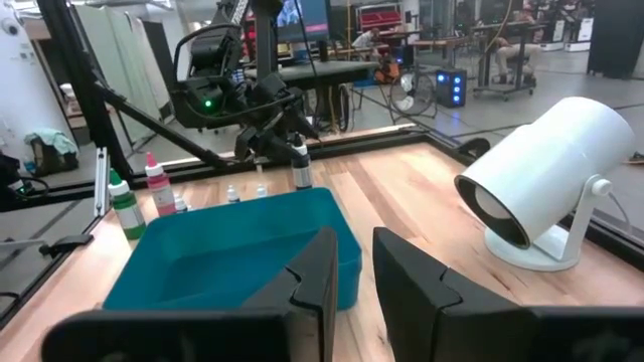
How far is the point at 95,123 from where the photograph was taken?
666 mm

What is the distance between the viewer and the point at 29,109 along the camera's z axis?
135.92 inches

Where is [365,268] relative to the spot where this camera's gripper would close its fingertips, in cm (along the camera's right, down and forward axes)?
(4.3, 8.9, 30.0)

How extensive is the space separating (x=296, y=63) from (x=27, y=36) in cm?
373.9

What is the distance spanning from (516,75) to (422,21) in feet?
4.546

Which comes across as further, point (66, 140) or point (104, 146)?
point (66, 140)

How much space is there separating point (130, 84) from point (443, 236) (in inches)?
173.28

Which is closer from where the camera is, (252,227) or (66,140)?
(252,227)

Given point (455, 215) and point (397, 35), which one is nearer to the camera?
point (455, 215)

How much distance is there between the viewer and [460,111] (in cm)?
384.1

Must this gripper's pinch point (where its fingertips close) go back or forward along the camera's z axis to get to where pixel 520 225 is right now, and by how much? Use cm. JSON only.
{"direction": "forward", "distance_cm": 21.5}

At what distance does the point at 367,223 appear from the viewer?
50.5 cm

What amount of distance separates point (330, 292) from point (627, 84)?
5230 millimetres

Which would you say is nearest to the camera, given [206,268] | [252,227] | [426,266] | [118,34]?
[426,266]

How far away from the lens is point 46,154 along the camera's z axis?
3.451 m

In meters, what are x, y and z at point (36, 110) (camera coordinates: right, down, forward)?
(-3.092, -0.790, 3.499)

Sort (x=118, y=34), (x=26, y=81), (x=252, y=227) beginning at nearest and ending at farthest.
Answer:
(x=252, y=227), (x=26, y=81), (x=118, y=34)

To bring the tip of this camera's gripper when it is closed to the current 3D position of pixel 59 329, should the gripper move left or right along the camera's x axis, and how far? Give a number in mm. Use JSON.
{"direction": "left", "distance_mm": 40}

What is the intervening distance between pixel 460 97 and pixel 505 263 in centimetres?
388.6

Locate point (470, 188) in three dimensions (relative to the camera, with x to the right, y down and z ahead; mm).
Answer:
(177, 6, 391)

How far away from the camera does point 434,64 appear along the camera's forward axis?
427.1 cm

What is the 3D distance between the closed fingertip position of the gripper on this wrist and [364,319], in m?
0.261

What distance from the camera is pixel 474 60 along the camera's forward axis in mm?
4246

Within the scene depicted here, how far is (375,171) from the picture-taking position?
0.686m

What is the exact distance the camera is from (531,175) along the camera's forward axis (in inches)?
12.79

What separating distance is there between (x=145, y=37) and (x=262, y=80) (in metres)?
4.997

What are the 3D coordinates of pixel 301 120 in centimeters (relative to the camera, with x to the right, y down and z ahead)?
(-4.0, -11.6, 60.5)
